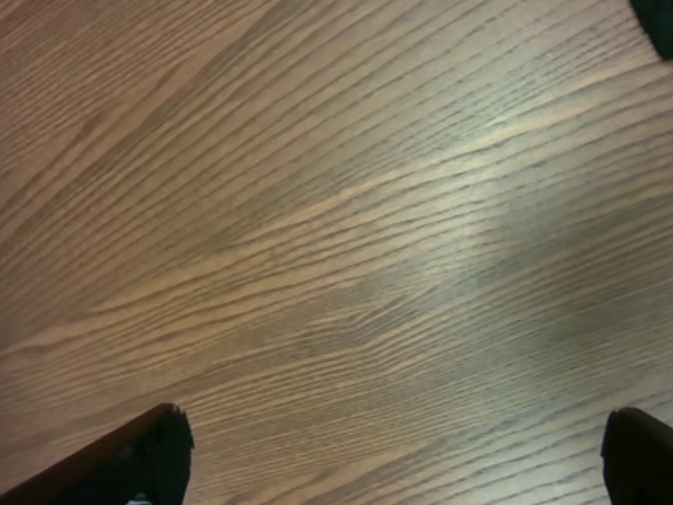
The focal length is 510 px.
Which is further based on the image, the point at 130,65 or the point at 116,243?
the point at 116,243

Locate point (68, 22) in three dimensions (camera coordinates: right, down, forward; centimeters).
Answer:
(-18.3, -15.9, 37.0)

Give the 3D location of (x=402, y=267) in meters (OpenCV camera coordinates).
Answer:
(0.041, 0.009, 0.306)

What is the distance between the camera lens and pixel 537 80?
0.26 metres

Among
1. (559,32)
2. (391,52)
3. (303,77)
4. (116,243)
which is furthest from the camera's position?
(116,243)

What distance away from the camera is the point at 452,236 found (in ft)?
0.96

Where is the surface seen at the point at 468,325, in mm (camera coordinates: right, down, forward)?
(79, 43, 296)

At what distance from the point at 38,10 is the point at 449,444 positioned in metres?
0.41

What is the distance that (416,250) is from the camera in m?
0.30

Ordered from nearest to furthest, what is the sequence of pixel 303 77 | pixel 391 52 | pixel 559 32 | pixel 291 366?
pixel 559 32 → pixel 391 52 → pixel 303 77 → pixel 291 366

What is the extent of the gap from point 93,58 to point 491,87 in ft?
0.89

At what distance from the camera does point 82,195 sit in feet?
1.27

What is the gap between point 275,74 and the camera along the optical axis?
12.53 inches

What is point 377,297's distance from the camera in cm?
31.4

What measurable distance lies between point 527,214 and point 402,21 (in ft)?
0.43

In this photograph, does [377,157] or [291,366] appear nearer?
[377,157]

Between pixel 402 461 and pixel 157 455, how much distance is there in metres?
0.27

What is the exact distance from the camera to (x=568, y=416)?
0.924 feet

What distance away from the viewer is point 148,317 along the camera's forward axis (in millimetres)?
382

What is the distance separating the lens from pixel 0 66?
1.302 feet

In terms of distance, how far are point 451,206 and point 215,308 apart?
0.576 feet

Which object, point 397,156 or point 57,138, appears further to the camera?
point 57,138

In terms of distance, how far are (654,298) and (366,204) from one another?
0.558 ft
